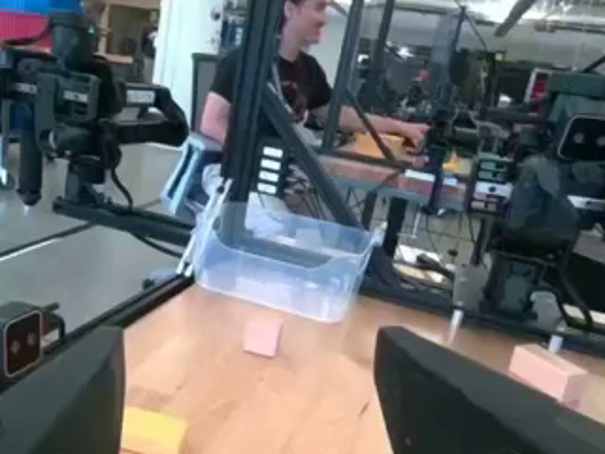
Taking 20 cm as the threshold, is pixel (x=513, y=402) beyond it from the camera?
Nope.
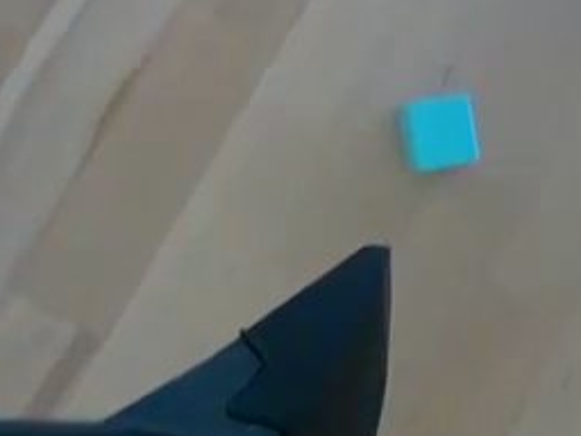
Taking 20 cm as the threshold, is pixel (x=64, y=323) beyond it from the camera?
Yep.
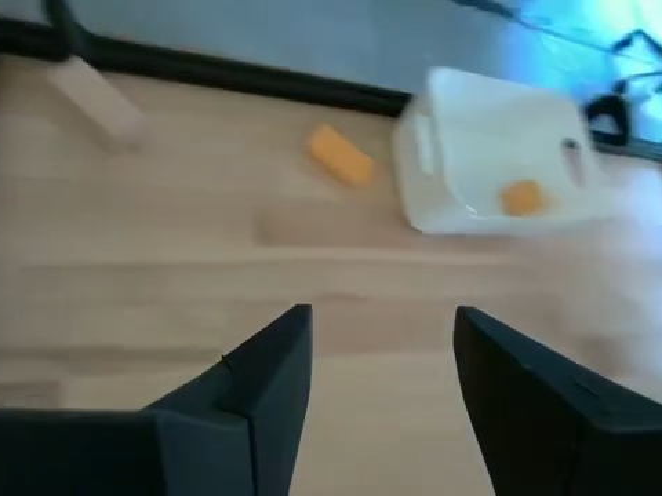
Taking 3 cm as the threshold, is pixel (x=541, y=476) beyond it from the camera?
Yep.
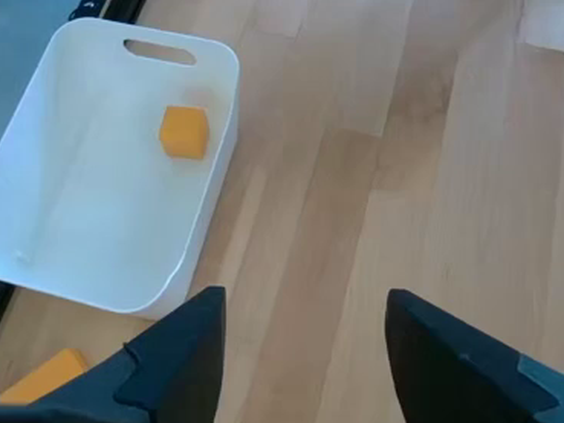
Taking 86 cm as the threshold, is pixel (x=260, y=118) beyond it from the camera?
Nope.
